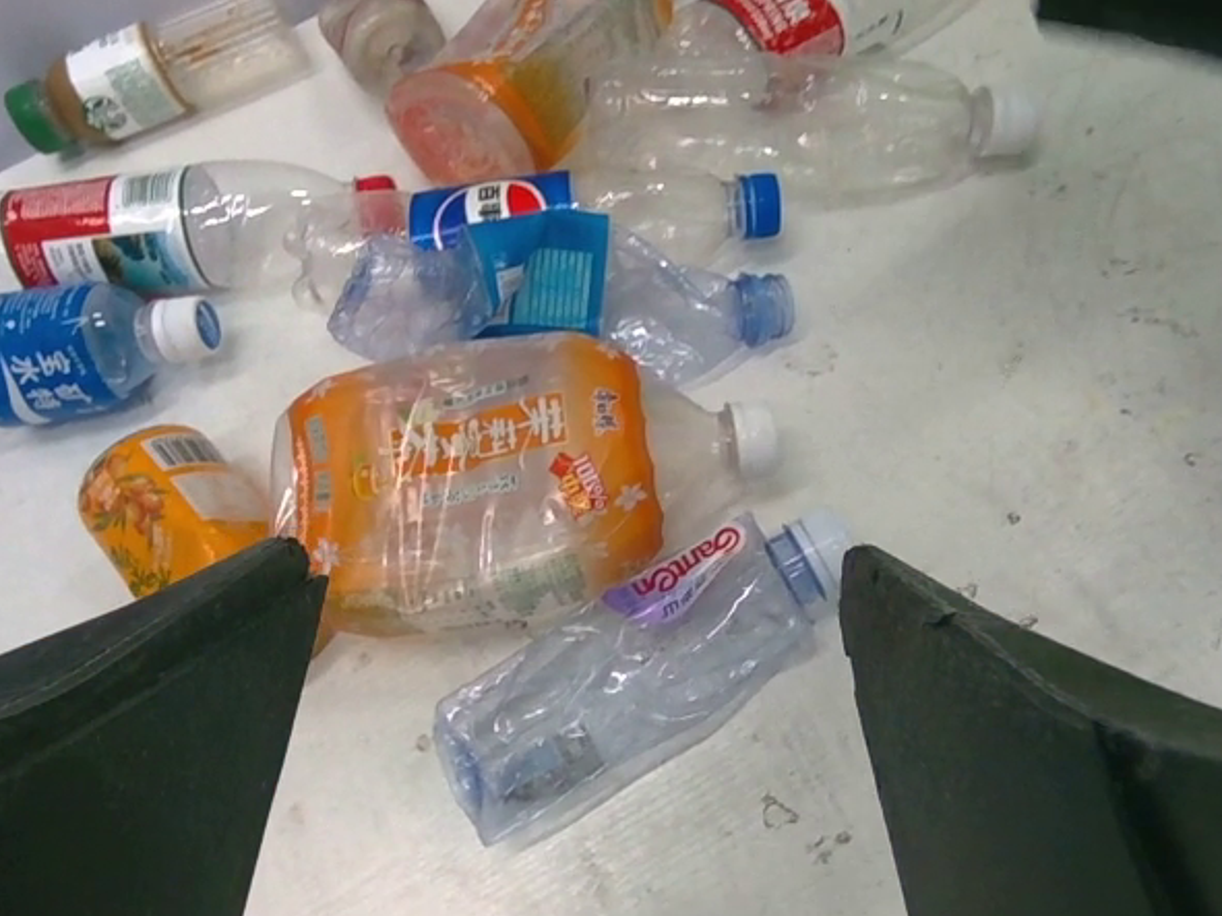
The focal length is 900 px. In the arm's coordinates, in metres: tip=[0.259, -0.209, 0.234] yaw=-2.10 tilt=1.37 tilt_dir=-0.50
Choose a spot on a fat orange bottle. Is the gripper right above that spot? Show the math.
Fat orange bottle: pixel (466, 478)
Where the gripper would land: (669, 766)
Error right in the image ~ -0.070 m
Error up in the image ~ 0.097 m
Image right, in the arm's axes = (cos(yaw), sin(yaw)) = (cos(-2.10), sin(-2.10)) = (-0.505, -0.863)
Image up, in the arm's axes = (-sin(yaw), cos(yaw)) = (0.863, -0.505)
Move = error right * image right + error up * image up = -0.070 * (-0.505, -0.863) + 0.097 * (0.863, -0.505) = (0.119, 0.011) m
Target = tip + move = (0.259, -0.209) + (0.119, 0.011) = (0.378, -0.198) m
Length of the move = sqrt(0.119**2 + 0.011**2) = 0.120 m
Lined up (within 0.02 m)? 0.120 >= 0.02, so no
